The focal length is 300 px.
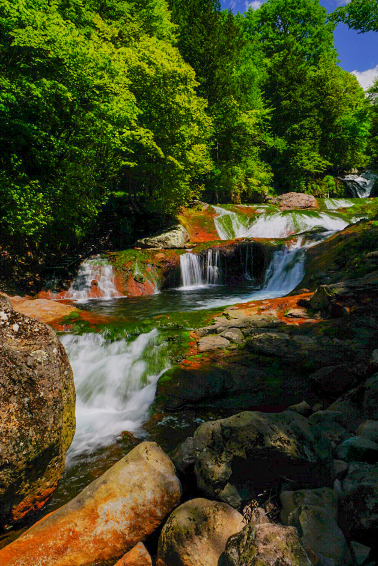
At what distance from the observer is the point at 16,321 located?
139 inches

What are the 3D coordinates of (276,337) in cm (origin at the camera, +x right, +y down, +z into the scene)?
(161, 102, 546)

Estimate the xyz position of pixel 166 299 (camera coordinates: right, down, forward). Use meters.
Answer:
(-0.87, 0.64, 11.38)

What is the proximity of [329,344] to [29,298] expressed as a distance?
10.6 m

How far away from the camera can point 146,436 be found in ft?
14.2

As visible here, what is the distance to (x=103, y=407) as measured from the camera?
544 centimetres

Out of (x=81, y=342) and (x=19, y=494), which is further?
(x=81, y=342)

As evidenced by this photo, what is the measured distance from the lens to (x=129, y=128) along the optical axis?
14.0 m

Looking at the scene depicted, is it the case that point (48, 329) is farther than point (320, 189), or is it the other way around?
point (320, 189)

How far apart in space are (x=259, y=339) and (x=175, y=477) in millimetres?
3018

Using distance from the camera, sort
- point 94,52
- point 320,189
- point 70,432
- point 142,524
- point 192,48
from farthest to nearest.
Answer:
point 320,189 → point 192,48 → point 94,52 → point 70,432 → point 142,524

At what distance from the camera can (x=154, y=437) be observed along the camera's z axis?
426cm

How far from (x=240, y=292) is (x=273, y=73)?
2872cm

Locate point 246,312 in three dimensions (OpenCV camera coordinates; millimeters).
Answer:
(1439, 738, 7474)

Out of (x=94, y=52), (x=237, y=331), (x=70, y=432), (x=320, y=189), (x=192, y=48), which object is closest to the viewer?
(x=70, y=432)

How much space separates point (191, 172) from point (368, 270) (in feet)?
37.8

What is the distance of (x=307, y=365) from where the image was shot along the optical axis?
4.75 metres

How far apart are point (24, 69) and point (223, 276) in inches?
427

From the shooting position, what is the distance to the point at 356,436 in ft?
8.79

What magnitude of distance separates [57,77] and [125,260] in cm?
711

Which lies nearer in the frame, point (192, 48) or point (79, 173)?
point (79, 173)

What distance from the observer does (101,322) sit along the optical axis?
8.02m

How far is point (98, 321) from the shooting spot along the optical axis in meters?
8.17
